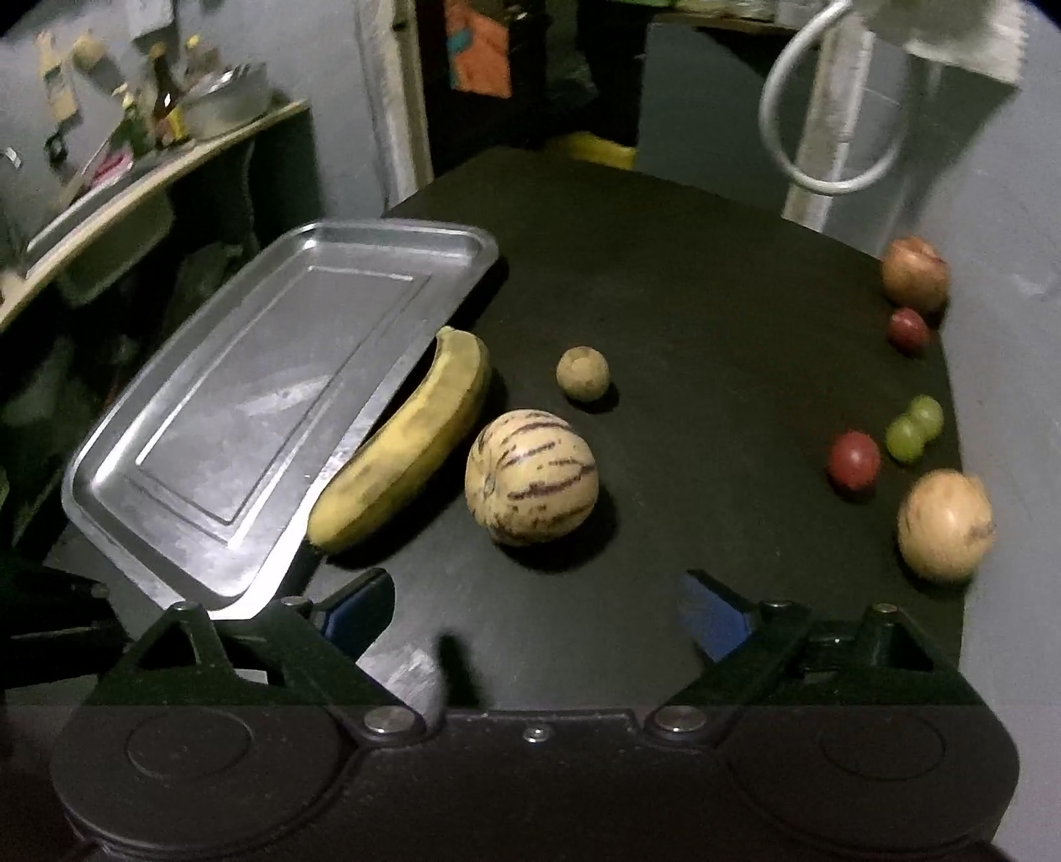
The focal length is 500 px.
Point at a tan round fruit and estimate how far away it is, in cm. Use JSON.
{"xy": [943, 524], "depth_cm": 16.3}
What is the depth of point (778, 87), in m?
0.375
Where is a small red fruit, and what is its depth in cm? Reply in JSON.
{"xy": [909, 331], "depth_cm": 27.3}
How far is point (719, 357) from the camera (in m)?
0.277
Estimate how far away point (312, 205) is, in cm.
98.9
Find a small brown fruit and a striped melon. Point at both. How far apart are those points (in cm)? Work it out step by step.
Small brown fruit: pixel (581, 374), depth ≈ 23.9 cm
Striped melon: pixel (530, 479), depth ≈ 17.4 cm
Gap across the image ≈ 5.3 cm
Depth gap = 23.9 − 17.4 = 6.5 cm
Total distance = √(gap across the image² + depth gap²) = √(5.3² + 6.5²) = 8.4 cm
